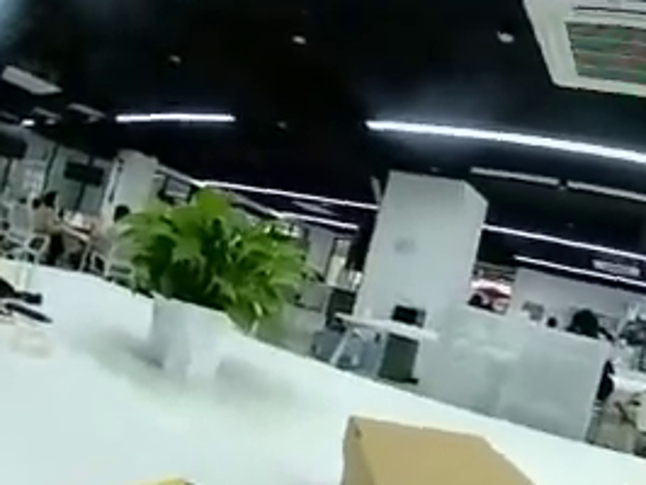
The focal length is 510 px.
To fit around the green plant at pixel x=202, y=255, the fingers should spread 0.18 m.
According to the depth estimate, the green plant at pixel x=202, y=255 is 0.80 m from the camera.
